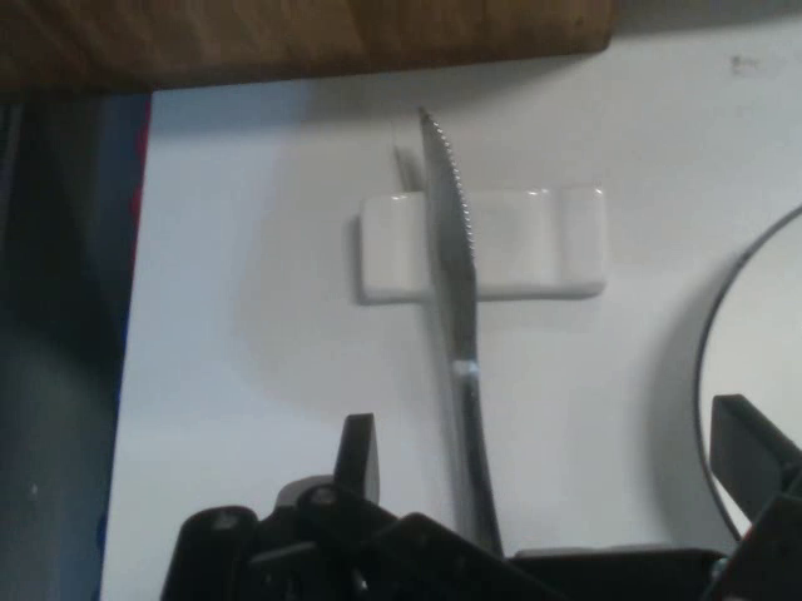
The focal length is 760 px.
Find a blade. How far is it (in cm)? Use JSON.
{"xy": [449, 232], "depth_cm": 31.8}
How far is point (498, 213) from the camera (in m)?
0.320
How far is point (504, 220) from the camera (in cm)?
31.9
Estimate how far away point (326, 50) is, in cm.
34.3
